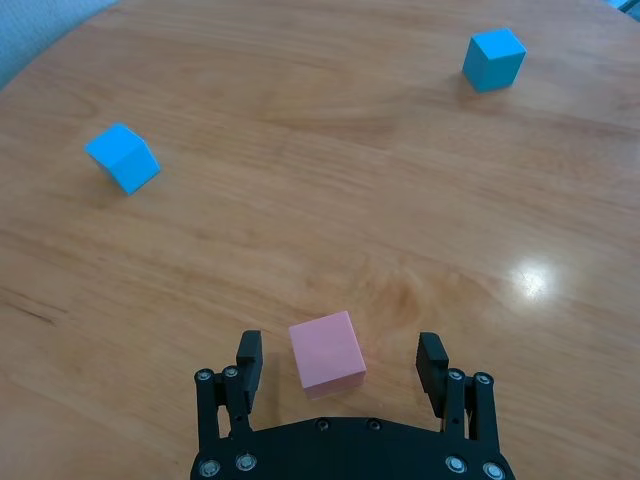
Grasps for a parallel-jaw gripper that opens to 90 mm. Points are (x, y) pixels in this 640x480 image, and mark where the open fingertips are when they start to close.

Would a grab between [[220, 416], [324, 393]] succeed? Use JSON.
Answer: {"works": false, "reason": "finger_hits_object"}

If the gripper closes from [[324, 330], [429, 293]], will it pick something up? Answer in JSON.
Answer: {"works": false, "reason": "finger_hits_object"}

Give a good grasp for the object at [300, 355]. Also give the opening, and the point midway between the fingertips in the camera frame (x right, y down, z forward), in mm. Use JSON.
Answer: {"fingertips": [[278, 375], [376, 347]], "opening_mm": 52, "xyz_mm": [7, 60, 202]}

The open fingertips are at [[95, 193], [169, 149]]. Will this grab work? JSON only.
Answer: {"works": true}

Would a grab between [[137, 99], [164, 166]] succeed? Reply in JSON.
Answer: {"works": false, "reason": "slips"}

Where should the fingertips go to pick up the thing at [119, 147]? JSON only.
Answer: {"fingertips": [[87, 173], [174, 152]]}

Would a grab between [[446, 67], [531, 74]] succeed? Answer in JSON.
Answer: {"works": true}

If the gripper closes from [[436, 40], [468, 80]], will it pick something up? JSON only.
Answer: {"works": false, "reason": "finger_hits_object"}

